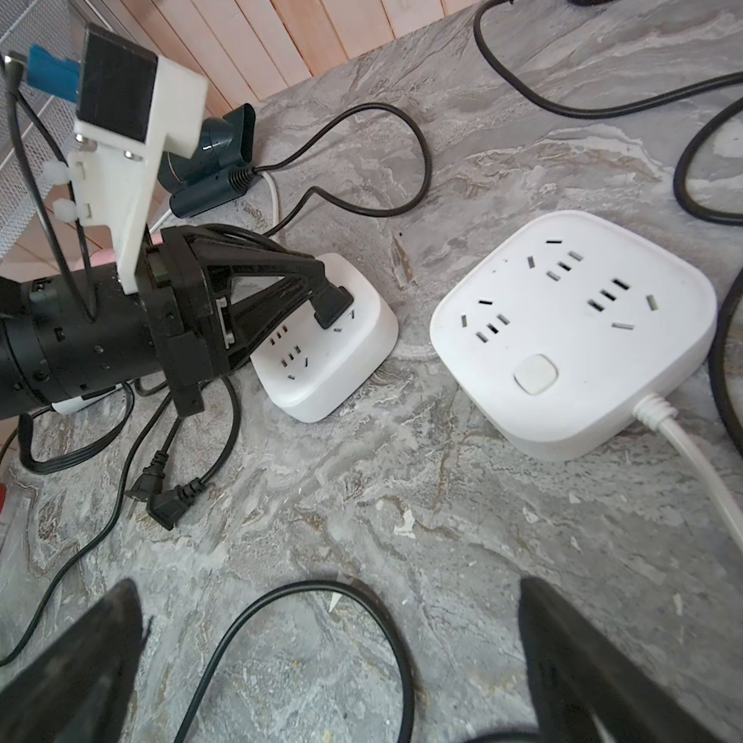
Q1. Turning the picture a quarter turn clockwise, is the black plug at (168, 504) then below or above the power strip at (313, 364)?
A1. above

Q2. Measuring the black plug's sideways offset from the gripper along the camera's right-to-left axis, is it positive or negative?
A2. positive

